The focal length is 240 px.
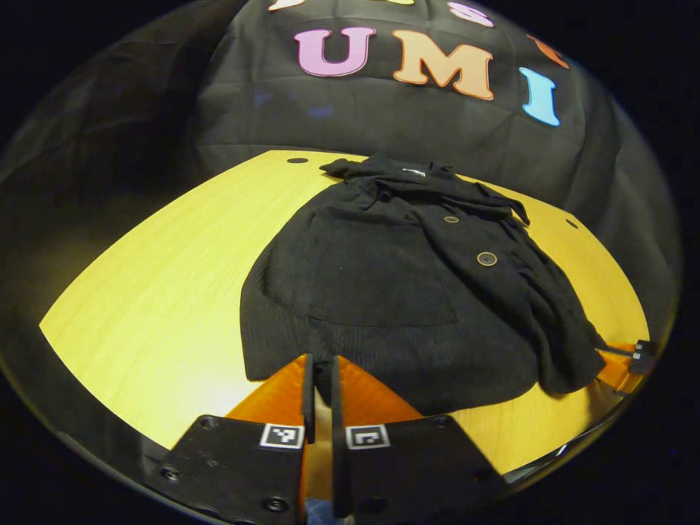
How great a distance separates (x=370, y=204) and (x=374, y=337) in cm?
19.9

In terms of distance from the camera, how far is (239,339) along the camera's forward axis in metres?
0.14

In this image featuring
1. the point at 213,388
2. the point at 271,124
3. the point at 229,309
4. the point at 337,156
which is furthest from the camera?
the point at 271,124

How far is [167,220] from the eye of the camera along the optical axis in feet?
0.81

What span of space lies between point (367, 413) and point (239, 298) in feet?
0.45

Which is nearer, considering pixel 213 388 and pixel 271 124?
pixel 213 388

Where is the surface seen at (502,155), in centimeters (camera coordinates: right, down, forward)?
(56.0, -43.0, 62.6)

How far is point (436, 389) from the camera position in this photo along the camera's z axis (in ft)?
0.39

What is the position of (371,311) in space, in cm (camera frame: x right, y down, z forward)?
(1.6, 4.1, 16.7)

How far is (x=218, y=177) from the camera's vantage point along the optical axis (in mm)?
384

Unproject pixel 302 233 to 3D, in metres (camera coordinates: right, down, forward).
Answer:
(-0.048, -0.033, 0.234)

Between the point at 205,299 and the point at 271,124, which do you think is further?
the point at 271,124

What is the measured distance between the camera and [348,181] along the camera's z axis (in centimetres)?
34.9

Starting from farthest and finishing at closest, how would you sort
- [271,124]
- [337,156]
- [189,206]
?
[271,124] > [337,156] > [189,206]

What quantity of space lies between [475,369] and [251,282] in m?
0.19

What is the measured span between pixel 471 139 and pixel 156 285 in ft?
2.98

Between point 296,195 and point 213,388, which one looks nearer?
point 213,388

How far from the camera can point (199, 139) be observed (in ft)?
2.17

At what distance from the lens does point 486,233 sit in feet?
0.87

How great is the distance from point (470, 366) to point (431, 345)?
0.04 meters

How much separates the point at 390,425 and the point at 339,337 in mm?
88

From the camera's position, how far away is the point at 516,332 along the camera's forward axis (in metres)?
0.15

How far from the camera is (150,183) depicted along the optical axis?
0.51 meters
